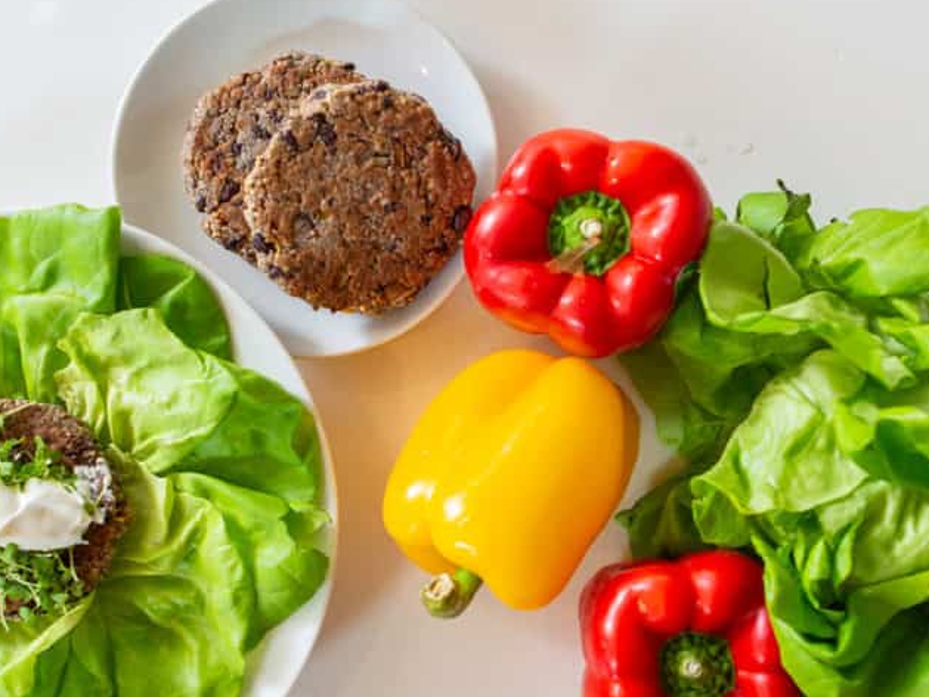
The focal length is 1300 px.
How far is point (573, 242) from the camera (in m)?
0.459
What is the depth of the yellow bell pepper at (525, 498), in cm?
47.9
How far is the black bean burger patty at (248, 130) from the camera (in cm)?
49.3
